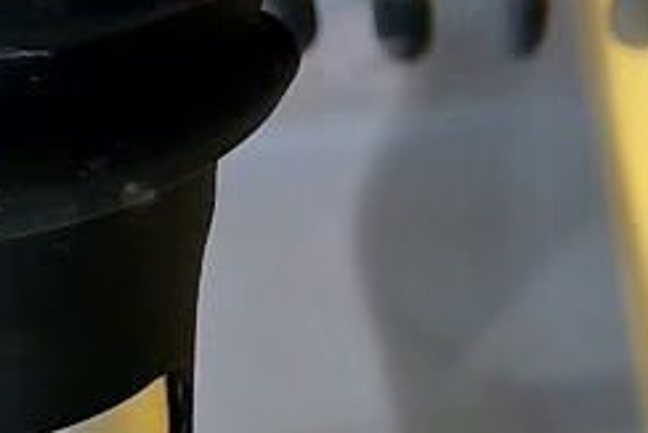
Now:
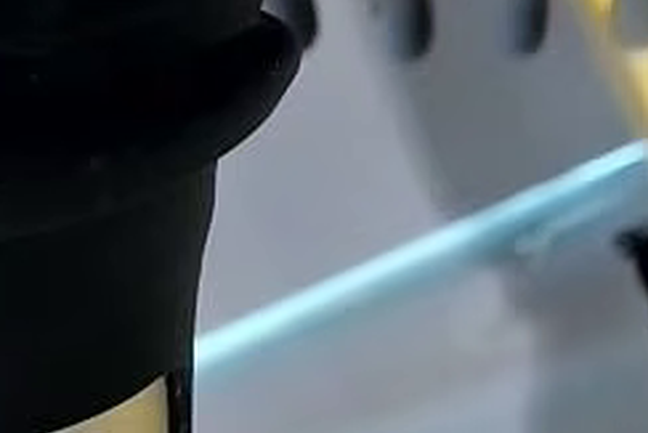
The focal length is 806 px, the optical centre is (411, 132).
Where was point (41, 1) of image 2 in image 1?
on the gripper
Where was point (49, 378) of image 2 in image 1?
on the gripper
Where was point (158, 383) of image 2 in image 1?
on the gripper
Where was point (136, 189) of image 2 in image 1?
on the gripper
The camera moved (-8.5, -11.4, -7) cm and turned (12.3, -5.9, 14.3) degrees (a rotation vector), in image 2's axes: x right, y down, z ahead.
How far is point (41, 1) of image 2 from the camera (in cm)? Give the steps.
In image 1: it moves with the camera, so can't triangulate
Estimated depth ≈ 5.1 cm
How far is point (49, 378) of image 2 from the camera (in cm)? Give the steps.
In image 1: it moves with the camera, so can't triangulate
Estimated depth ≈ 7.2 cm
